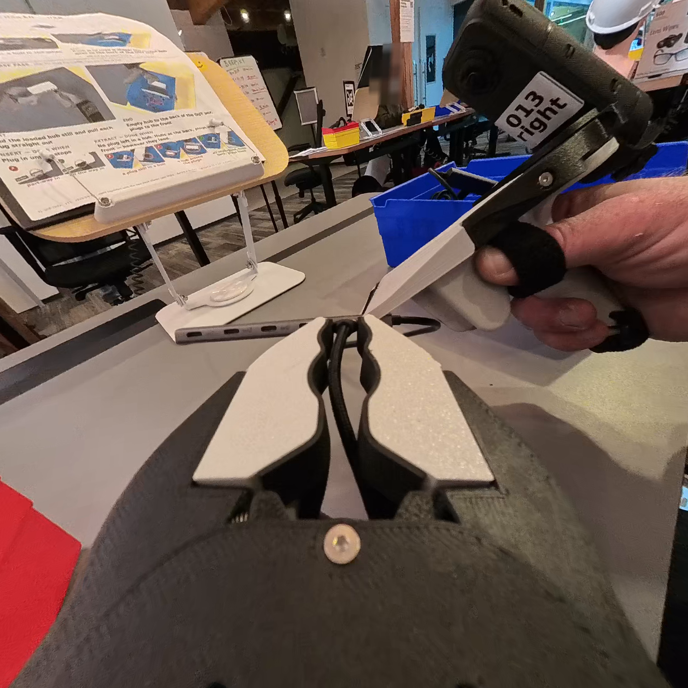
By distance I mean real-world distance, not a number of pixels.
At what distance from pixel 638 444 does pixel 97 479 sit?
40.4 cm

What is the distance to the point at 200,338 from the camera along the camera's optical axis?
16.1 centimetres

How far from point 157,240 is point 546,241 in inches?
190.02

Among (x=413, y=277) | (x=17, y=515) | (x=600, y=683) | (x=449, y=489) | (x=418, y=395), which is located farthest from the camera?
(x=17, y=515)

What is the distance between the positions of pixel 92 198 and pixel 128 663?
0.423 meters

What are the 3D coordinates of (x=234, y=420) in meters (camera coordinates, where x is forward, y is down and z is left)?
(0.076, 0.020, 0.029)

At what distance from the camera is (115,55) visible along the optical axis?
0.386 m

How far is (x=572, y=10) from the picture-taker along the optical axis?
4743 mm

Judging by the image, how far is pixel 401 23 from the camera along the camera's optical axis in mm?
3401

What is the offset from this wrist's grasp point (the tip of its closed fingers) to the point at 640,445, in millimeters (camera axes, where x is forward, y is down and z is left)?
(39, 74, -186)

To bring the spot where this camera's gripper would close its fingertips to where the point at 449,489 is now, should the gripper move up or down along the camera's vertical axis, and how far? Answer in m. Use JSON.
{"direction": "down", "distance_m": 0.042}

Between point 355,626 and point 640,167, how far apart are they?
260mm

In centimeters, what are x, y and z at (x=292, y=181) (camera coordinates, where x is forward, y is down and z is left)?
(308.0, -173.4, 54.9)

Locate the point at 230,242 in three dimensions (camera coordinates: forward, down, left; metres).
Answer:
(3.530, -1.238, 1.387)

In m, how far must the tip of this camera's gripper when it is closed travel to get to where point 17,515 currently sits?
0.215

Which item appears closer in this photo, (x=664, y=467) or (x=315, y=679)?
(x=315, y=679)

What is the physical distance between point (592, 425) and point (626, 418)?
0.076 feet

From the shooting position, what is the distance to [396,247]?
422 millimetres

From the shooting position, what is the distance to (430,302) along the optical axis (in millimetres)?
180

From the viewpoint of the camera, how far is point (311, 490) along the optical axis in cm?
19.9

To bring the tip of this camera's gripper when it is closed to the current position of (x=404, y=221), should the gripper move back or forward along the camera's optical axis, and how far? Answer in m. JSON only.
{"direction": "forward", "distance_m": 0.237}

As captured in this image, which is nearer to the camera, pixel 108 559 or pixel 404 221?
pixel 108 559

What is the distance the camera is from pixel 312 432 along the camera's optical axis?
2.87 inches

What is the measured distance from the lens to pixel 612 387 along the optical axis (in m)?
0.217

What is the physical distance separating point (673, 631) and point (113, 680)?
0.207m

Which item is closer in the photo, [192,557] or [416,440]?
[192,557]

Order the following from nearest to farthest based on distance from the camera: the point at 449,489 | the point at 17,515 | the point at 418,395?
the point at 449,489, the point at 418,395, the point at 17,515
